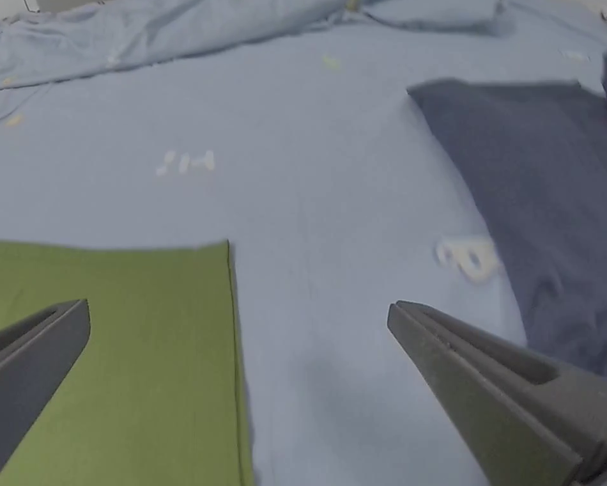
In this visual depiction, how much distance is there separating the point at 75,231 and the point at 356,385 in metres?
0.21

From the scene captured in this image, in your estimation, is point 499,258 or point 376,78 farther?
point 376,78

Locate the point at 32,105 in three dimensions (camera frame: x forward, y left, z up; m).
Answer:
(0.334, 0.376, 0.172)

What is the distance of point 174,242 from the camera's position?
0.21 meters

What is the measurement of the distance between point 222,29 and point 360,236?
0.36m

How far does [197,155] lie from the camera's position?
26.2 centimetres

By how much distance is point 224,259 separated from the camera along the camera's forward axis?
20.3 centimetres

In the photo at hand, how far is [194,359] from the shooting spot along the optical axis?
16.8cm

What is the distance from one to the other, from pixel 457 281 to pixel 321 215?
0.09 metres

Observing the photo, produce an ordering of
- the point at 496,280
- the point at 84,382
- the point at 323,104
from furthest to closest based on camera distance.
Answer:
the point at 323,104 → the point at 496,280 → the point at 84,382

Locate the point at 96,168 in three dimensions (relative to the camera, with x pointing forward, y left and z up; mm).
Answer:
(255, 184, 59)

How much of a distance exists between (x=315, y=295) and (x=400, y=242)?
0.06 metres

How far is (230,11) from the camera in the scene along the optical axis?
0.38 metres

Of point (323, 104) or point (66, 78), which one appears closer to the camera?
point (323, 104)

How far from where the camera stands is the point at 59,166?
25.7cm

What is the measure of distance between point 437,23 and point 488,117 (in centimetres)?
26.3

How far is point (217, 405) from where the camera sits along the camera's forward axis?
0.16 metres

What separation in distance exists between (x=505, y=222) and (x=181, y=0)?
0.51 m

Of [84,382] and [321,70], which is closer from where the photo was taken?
[84,382]

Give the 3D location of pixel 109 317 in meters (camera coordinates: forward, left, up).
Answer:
(0.176, 0.109, -0.049)

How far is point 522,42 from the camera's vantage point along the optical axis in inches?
15.26

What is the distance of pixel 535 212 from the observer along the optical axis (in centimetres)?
19.6

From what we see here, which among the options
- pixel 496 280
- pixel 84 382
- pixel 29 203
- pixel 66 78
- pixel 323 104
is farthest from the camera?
pixel 66 78
